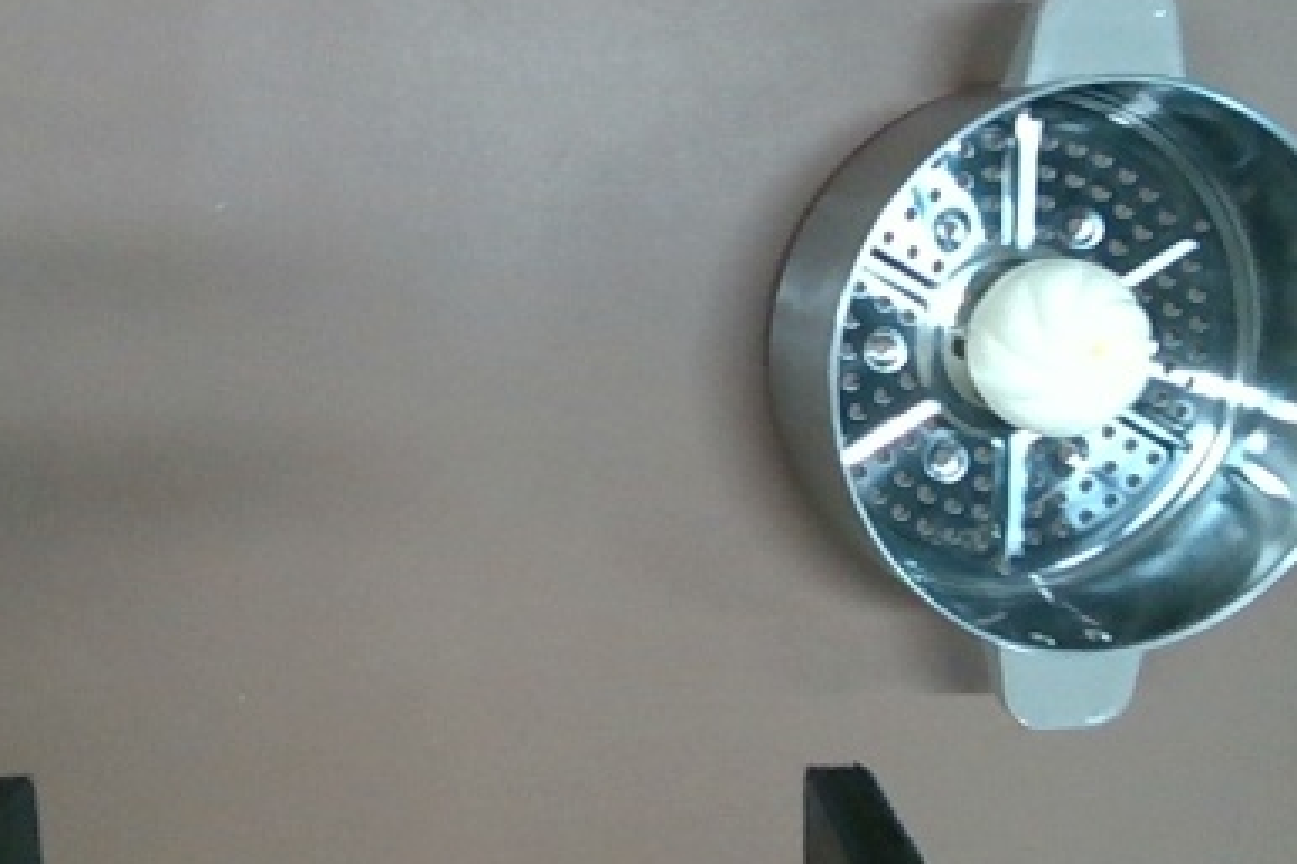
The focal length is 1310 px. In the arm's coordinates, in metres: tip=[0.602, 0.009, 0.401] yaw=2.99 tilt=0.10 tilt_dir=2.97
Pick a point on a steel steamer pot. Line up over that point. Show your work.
Steel steamer pot: pixel (824, 432)
Going straight down, the gripper lands at: (384, 349)
Offset right in the image ~ 0.171 m
Offset up in the image ~ -0.028 m
Image right, in the arm's axes = (cos(yaw), sin(yaw)) = (cos(2.99), sin(2.99)) = (-0.989, 0.151)
Image up, in the arm's axes = (-sin(yaw), cos(yaw)) = (-0.151, -0.989)
Move = offset right * image right + offset up * image up = 0.171 * (-0.989, 0.151) + (-0.028) * (-0.151, -0.989) = (-0.165, 0.054) m
New position = tip + move = (0.602, 0.009) + (-0.165, 0.054) = (0.437, 0.063) m
Length of the move = sqrt((-0.165)**2 + 0.054**2) = 0.174 m
Lined up before moving (within 0.02 m)? 0.174 >= 0.02, so no
